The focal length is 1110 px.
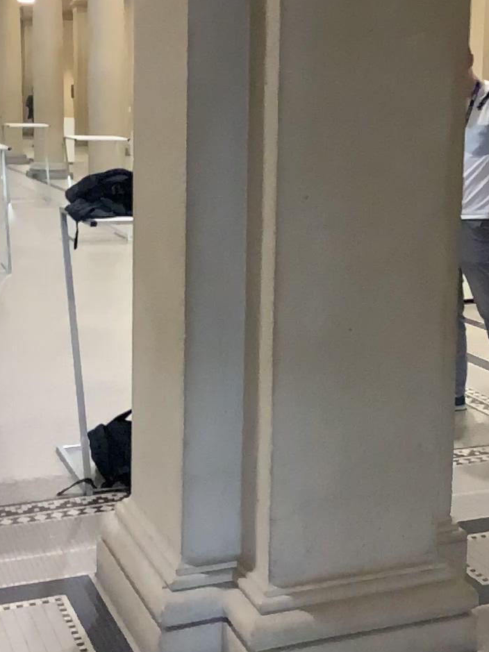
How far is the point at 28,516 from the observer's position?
4235 mm

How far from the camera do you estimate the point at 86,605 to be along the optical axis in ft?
11.7

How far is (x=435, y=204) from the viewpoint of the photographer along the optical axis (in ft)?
10.4

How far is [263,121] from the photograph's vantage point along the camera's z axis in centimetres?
289

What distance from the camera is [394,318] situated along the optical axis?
3.06m

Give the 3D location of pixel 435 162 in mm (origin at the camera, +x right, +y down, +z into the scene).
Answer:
(550, -470, 3151)

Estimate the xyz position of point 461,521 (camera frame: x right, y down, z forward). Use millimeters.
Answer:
(812, 729, 4206)

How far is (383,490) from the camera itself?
3162 millimetres

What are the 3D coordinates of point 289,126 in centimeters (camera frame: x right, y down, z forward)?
(12, -52, 284)

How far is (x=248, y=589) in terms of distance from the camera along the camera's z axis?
3.17 m

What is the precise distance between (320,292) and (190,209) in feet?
1.51

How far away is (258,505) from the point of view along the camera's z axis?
311cm

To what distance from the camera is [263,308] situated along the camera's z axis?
297cm
